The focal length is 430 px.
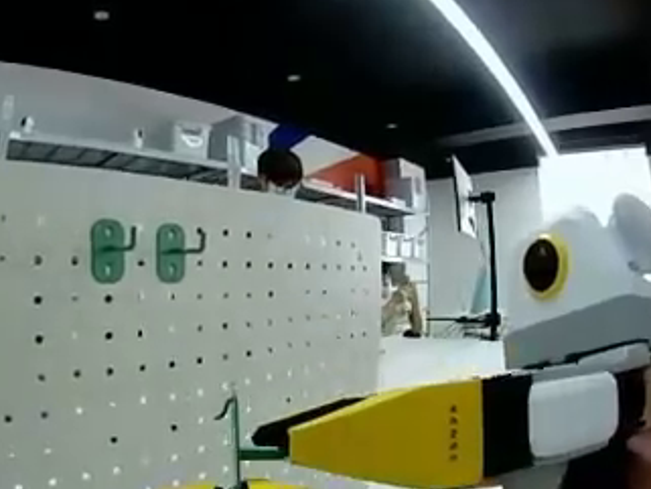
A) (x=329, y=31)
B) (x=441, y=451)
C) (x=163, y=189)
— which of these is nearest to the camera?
(x=441, y=451)

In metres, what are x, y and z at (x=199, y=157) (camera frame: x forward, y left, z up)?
(2.674, 0.799, 0.578)

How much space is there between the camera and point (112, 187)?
0.891 feet

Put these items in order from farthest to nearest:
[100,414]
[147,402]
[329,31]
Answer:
1. [329,31]
2. [147,402]
3. [100,414]

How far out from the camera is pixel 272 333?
38.5cm

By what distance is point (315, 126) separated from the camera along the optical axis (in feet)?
14.39

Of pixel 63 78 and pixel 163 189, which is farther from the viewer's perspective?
pixel 63 78

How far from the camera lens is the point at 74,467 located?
228 millimetres

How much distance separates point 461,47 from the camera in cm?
332.2

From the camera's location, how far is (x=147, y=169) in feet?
8.72

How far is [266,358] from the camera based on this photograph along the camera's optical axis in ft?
1.24

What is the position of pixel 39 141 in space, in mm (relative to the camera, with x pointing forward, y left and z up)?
(1841, 1456, 586)

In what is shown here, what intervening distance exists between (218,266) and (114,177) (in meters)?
0.11

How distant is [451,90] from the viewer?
13.309 feet

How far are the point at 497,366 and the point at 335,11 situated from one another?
248.8cm

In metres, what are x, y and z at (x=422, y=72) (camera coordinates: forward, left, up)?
(3.667, -0.953, 1.565)

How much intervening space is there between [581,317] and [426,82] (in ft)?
13.58

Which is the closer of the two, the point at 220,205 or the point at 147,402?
the point at 147,402

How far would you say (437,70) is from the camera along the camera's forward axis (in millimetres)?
3644

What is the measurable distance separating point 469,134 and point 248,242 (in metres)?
5.27

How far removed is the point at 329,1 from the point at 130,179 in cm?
284.6

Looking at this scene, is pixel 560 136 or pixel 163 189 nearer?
pixel 163 189

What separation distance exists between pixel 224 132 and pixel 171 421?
9.353ft
